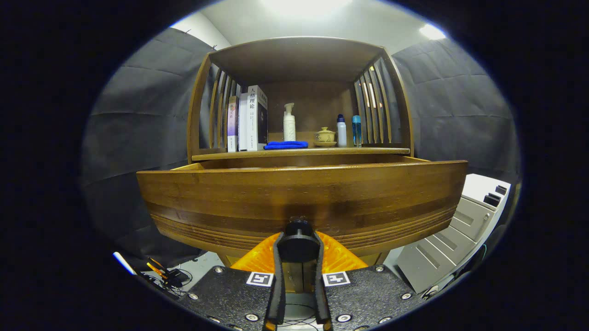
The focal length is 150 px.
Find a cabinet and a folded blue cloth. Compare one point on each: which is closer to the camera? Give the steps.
Cabinet: at (301, 59), depth ≈ 38.3 cm
Folded blue cloth: at (286, 145), depth ≈ 48.2 cm
Comparison: 38.3 < 48.2
Closer: cabinet
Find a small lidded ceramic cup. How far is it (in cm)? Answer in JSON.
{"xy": [325, 137], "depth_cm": 51.0}
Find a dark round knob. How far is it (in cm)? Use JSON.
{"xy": [298, 242], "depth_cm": 11.7}
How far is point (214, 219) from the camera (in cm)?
16.4
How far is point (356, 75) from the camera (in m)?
0.479
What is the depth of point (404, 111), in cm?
26.9
